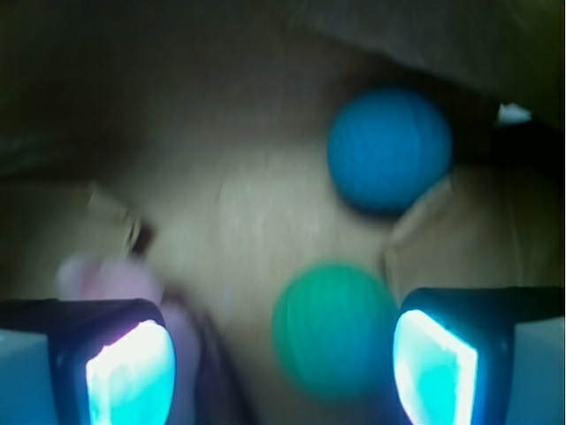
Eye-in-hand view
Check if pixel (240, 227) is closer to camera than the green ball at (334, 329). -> no
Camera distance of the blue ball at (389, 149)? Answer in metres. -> 0.091 m
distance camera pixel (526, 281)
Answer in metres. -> 0.100 m
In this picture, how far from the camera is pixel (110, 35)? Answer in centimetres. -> 9.0 cm
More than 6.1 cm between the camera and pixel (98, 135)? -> yes
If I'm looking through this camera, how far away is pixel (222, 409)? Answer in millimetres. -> 105 mm
